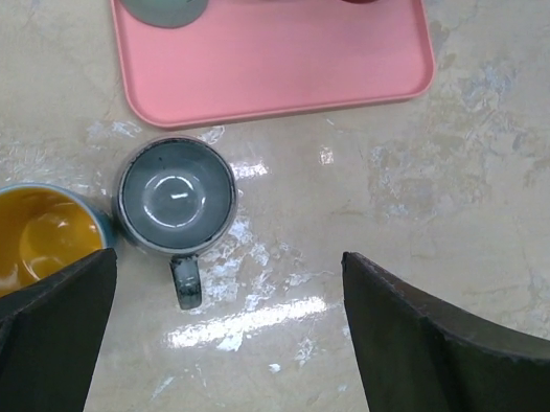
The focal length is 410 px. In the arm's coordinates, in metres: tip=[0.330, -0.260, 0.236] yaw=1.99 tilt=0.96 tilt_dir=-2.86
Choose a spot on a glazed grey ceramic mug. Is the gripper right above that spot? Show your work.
Glazed grey ceramic mug: pixel (175, 196)
Going straight down, the gripper lands at: (197, 250)
Error right in the image ≈ -0.013 m
Error up in the image ≈ 0.044 m
Image right, in the arm's axes = (cos(yaw), sin(yaw)) = (cos(1.99), sin(1.99)) = (-0.407, 0.913)
Image up, in the arm's axes = (-sin(yaw), cos(yaw)) = (-0.913, -0.407)
Move = error right × image right + error up × image up = -0.013 × (-0.407, 0.913) + 0.044 × (-0.913, -0.407) = (-0.035, -0.030) m
New position = tip + move = (0.330, -0.260) + (-0.035, -0.030) = (0.295, -0.290) m
Length of the move = √((-0.035)² + (-0.030)²) = 0.046 m
Lined up (within 0.02 m)? 0.046 ≥ 0.02, so no
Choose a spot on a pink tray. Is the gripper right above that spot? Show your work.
Pink tray: pixel (293, 49)
Going straight down, the gripper lands at: (197, 250)
Error right in the image ≈ 0.096 m
Error up in the image ≈ 0.188 m
Image right, in the arm's axes = (cos(yaw), sin(yaw)) = (cos(1.99), sin(1.99)) = (-0.407, 0.913)
Image up, in the arm's axes = (-sin(yaw), cos(yaw)) = (-0.913, -0.407)
Move = error right × image right + error up × image up = 0.096 × (-0.407, 0.913) + 0.188 × (-0.913, -0.407) = (-0.211, 0.011) m
New position = tip + move = (0.330, -0.260) + (-0.211, 0.011) = (0.119, -0.249) m
Length of the move = √((-0.211)² + 0.011²) = 0.211 m
Lined up (within 0.02 m)? 0.211 ≥ 0.02, so no
